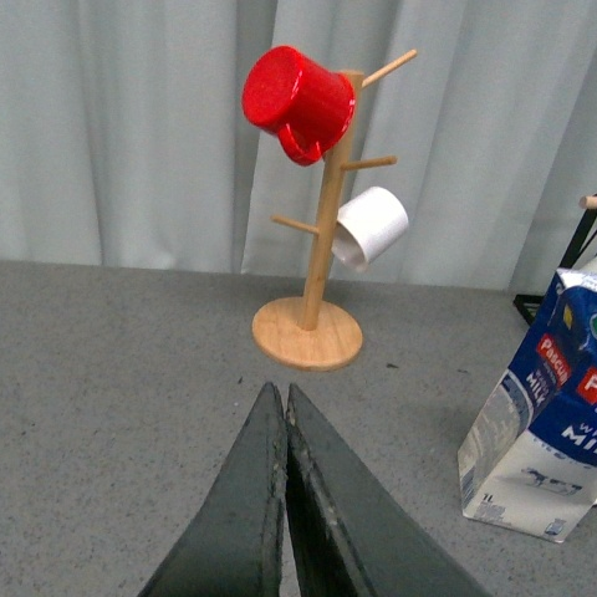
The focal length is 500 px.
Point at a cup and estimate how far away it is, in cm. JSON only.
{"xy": [371, 220], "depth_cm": 50.5}
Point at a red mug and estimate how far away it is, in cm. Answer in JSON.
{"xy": [296, 100], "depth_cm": 38.0}
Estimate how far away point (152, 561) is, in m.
0.352
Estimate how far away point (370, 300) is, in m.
0.665
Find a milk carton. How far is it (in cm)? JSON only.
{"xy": [542, 447], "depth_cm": 32.6}
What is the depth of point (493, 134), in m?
0.589
